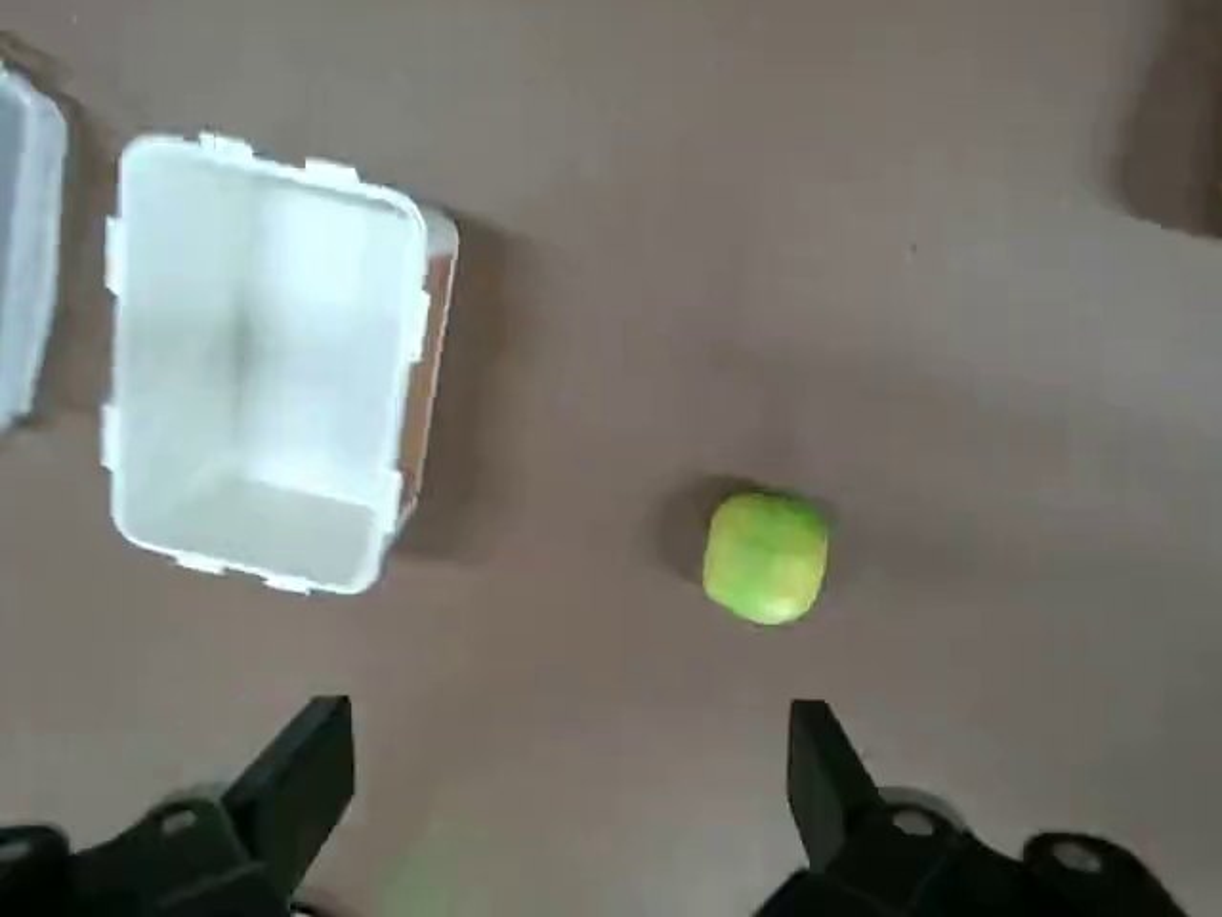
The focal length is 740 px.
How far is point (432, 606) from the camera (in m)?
0.53
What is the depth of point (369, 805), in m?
0.59
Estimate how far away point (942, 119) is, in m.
0.43
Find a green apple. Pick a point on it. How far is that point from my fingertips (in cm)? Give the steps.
Where the fingertips would meet: pixel (575, 709), depth ~ 15.6 cm
Green apple: pixel (764, 554), depth ~ 44.0 cm
Forward = object depth - fingertip depth = 44.0 - 15.6 = 28.4 cm
Right of the fingertips ~ 9.7 cm
Down from the fingertips ~ 0.0 cm
Straight-line distance = sqrt(forward**2 + right**2 + down**2) = sqrt(28.4**2 + 9.7**2 + 0.0**2) = 30.0 cm
